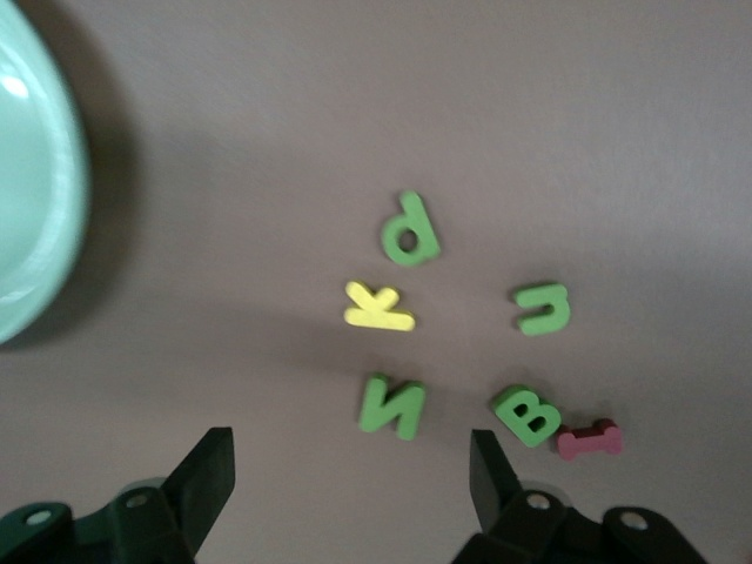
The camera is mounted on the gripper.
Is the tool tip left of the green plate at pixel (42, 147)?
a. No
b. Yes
a
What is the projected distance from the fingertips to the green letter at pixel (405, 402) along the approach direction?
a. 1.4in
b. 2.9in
b
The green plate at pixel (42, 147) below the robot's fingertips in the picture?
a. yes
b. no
b
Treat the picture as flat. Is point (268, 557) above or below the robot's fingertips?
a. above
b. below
b
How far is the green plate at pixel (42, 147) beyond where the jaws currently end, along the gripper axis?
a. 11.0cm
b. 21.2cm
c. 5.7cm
c
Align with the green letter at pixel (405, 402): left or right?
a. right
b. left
a
